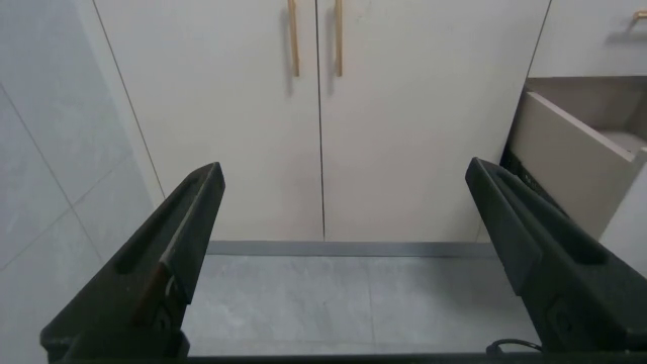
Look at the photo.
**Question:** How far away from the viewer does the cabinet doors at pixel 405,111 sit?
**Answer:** Close to 0.694 m.

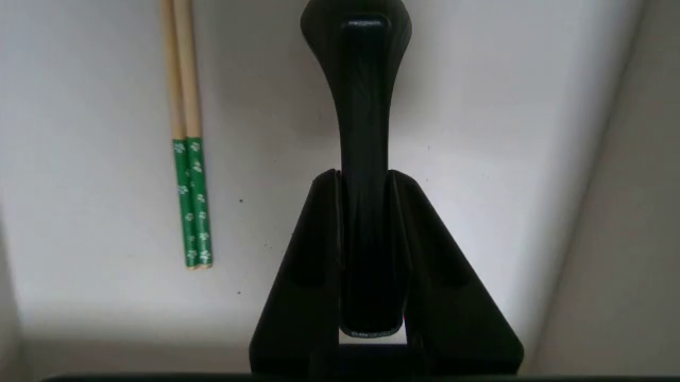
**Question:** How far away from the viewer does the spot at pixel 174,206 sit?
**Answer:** Close to 0.203 m.

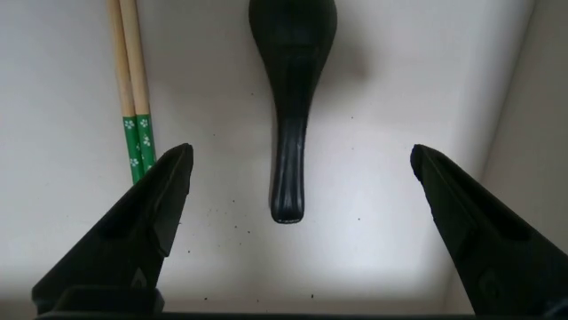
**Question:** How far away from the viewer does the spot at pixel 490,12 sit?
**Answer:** Close to 0.165 m.

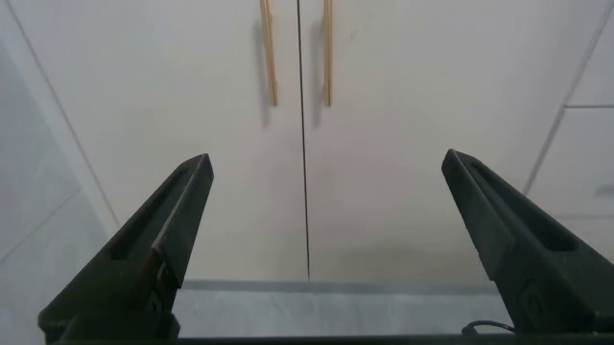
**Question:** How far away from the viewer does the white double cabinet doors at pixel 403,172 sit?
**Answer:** Close to 0.565 m.

